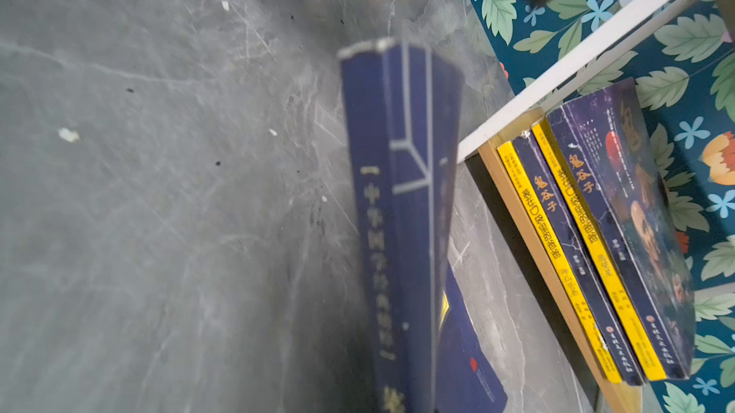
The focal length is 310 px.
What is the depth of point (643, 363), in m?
0.24
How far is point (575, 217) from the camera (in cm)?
23.4
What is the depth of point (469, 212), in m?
0.26
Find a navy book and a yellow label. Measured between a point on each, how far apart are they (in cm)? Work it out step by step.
Navy book: at (597, 126), depth ≈ 23.8 cm
Yellow label: at (534, 208), depth ≈ 24.4 cm
Offset across the image ≈ 7.5 cm
Depth offset = 24.4 − 23.8 = 0.6 cm
Straight-line distance = √(offset across the image² + depth offset²) = √(7.5² + 0.6²) = 7.5 cm
